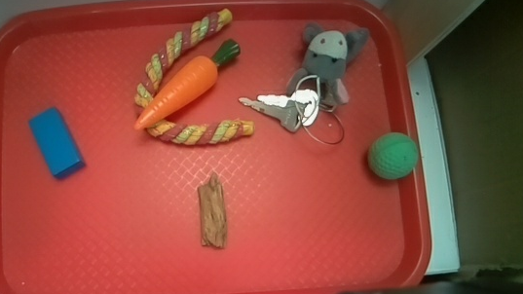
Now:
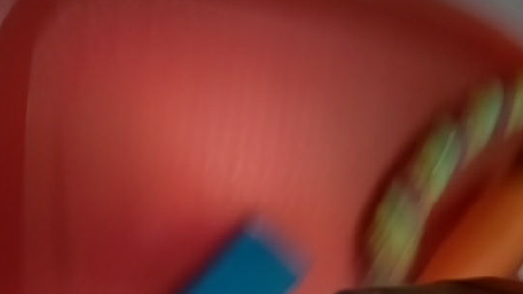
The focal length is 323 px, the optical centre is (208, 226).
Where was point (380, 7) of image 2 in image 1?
[134, 20]
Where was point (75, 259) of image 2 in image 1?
[26, 136]
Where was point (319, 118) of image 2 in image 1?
[118, 64]
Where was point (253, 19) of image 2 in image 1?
[86, 38]
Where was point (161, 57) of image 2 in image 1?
[54, 58]
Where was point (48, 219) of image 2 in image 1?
[15, 121]
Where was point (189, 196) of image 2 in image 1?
[69, 103]
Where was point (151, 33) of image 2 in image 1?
[50, 51]
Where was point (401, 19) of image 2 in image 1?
[145, 22]
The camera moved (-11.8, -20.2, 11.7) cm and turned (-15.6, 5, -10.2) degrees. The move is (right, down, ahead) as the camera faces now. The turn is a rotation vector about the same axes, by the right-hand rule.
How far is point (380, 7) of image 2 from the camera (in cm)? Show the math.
Same point in image 1: (134, 20)
Lens distortion: too large to triangulate
Depth by eye: about 11.5 cm
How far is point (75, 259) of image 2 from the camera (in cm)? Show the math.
Same point in image 1: (26, 136)
Lens distortion: too large to triangulate
Depth by eye: about 12.5 cm
